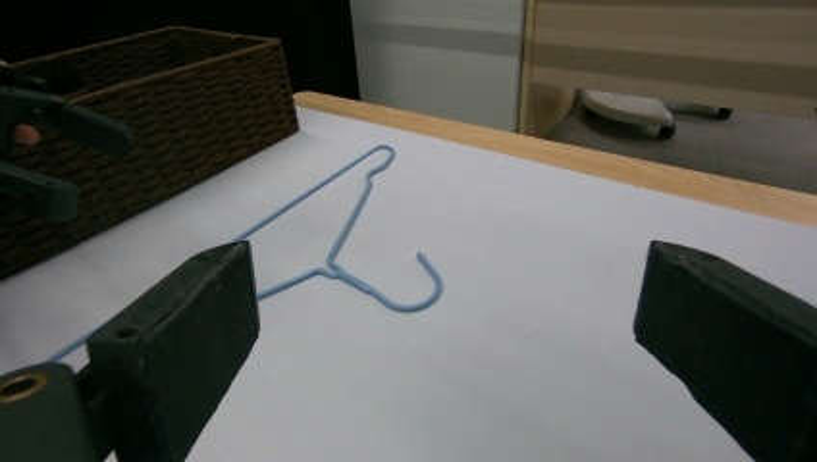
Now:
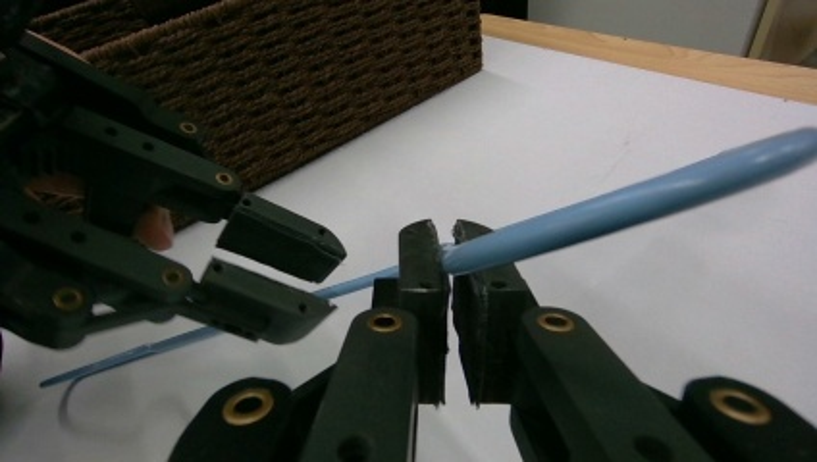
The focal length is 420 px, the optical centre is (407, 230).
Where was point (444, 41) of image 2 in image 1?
[268, 112]
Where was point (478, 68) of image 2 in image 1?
[297, 129]
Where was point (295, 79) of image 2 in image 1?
[159, 138]
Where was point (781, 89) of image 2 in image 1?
[467, 138]
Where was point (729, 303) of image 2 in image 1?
[406, 236]
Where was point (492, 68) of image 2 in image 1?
[306, 129]
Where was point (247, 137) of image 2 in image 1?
[123, 177]
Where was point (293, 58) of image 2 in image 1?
[157, 124]
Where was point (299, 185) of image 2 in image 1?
[165, 210]
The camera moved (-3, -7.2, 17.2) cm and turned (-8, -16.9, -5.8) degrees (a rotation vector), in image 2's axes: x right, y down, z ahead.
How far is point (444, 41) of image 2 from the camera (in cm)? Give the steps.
Match in image 1: (268, 112)
Lens distortion: small
Corrected for the turn = (268, 112) rotated by (8, 16.9, 5.8) degrees = (408, 45)
Shift in x = 408 - 444 = -36 px
Pixels from centre = 408 - 407 = 1 px
Depth = (focal length · move right - pixels from centre · move ahead) / shift = (420 · (-3) - 1 · 17.2) / (-36) = (-1260 - 17.2) / (-36) = -1277.2 / (-36) = 35.5 cm
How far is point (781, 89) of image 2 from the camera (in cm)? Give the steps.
Match in image 1: (467, 138)
Lens distortion: small
Corrected for the turn = (467, 138) rotated by (8, 16.9, 5.8) degrees = (623, 76)
Shift in x = 623 - 781 = -158 px
Pixels from centre = 623 - 407 = 216 px
Depth = (focal length · move right - pixels from centre · move ahead) / shift = (420 · (-3) - 216 · 17.2) / (-158) = (-1260 - 3715.2) / (-158) = -4975.2 / (-158) = 31.5 cm
